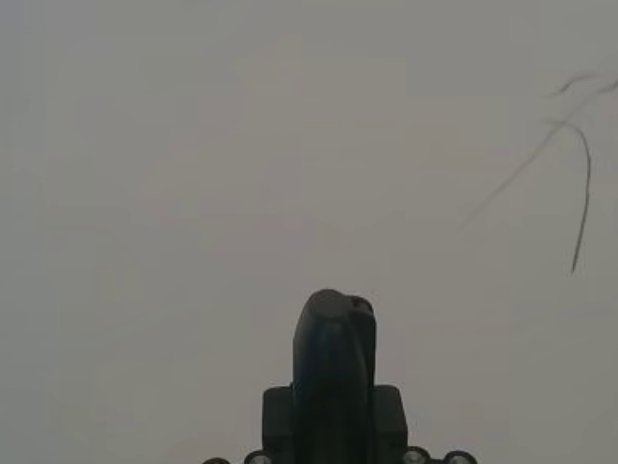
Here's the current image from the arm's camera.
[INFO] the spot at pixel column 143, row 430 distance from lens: 538 mm
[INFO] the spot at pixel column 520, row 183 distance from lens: 454 mm
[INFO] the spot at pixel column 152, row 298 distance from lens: 517 mm
